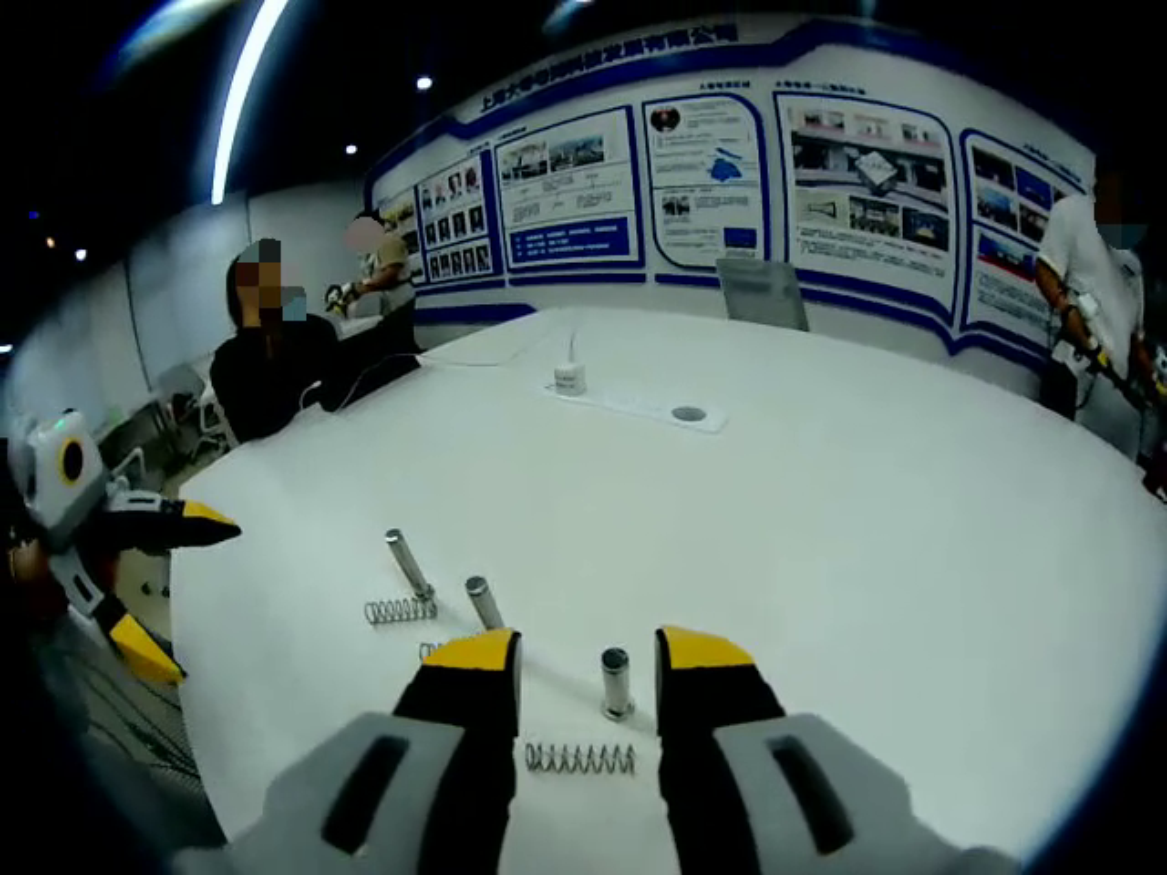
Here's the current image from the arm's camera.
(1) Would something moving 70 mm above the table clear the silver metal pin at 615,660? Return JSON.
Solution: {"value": true}
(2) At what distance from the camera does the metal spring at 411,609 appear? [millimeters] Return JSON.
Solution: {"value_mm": 228}
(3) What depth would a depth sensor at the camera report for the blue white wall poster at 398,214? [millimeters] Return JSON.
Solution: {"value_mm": 3110}
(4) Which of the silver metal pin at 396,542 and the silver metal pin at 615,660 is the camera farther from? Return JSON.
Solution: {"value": "silver metal pin at 396,542"}
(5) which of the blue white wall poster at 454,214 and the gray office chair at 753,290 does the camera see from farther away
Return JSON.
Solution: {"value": "blue white wall poster"}
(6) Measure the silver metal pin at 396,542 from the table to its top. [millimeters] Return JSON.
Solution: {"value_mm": 57}
